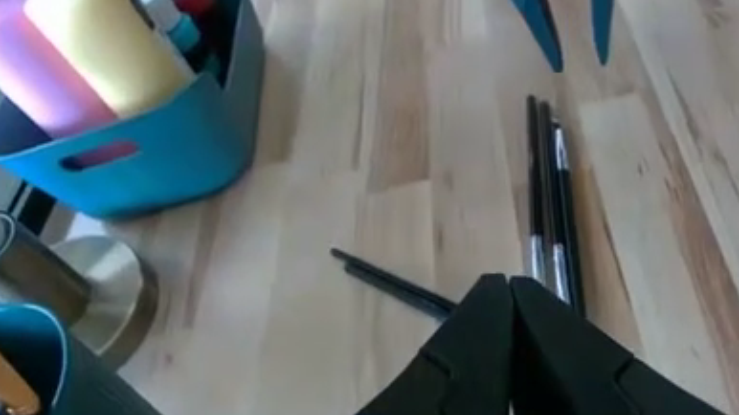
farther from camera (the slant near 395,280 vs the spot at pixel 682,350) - the slant near 395,280
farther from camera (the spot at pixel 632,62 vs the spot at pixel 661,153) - the spot at pixel 632,62
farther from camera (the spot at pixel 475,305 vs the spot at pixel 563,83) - the spot at pixel 563,83
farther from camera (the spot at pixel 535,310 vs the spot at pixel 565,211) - the spot at pixel 565,211
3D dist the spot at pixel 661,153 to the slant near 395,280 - 150 mm
